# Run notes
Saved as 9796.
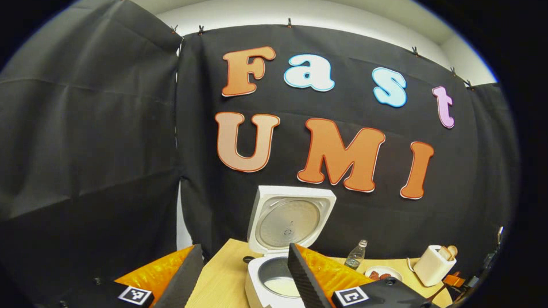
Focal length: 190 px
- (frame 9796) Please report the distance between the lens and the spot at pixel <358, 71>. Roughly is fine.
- Roughly 76 cm
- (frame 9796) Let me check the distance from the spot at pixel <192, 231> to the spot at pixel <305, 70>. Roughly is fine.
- Roughly 117 cm
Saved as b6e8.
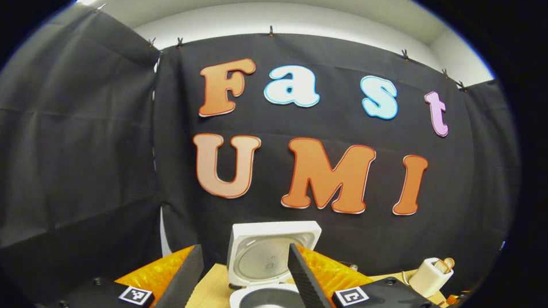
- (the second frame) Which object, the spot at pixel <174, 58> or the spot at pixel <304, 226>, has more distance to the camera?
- The spot at pixel <174, 58>
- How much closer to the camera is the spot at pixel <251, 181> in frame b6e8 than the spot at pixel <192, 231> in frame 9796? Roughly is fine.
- 15 cm
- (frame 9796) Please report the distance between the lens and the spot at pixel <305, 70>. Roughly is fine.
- Roughly 80 cm
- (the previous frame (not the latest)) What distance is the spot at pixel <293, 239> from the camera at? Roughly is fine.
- Roughly 50 cm
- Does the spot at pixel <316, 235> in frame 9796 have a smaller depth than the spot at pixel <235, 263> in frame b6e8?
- No
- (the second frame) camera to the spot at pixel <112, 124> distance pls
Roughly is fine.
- Roughly 53 cm
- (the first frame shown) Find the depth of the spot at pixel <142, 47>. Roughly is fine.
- Roughly 58 cm
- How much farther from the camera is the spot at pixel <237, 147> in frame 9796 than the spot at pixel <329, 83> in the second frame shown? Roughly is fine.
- 12 cm
